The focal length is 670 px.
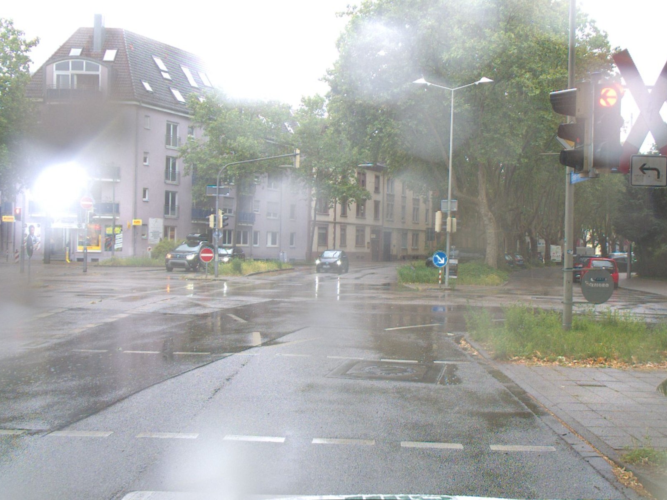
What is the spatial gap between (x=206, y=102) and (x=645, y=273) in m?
36.3

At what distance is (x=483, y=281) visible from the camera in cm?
3174

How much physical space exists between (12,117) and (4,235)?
30097mm

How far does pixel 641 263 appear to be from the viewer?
4500cm

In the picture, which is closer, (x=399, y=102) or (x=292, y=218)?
(x=399, y=102)

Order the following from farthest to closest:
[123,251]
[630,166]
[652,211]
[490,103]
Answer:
[123,251] → [652,211] → [490,103] → [630,166]

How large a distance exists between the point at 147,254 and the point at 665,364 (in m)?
49.6

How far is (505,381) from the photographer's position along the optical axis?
7631 millimetres

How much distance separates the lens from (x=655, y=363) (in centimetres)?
892

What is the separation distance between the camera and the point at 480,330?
36.5 ft

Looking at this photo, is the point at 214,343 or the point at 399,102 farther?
the point at 399,102

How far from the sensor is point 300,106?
65.9m

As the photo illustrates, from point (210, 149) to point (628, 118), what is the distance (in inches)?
1899

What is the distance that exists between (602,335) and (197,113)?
4962 cm

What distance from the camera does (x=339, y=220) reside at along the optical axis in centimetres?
7831

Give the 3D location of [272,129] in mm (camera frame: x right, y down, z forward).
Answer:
(-4984, -9380, 55362)

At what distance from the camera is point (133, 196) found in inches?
2103

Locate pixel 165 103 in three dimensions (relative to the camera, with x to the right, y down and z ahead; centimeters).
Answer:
(-1371, -1140, 5575)

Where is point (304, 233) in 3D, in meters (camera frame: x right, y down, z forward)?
(-3.10, -1.65, 72.60)

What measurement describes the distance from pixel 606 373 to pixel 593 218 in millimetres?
2236

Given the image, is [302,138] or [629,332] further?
[302,138]

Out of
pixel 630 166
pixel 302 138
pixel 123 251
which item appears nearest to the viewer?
pixel 630 166

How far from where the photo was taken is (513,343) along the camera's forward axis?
9815 millimetres
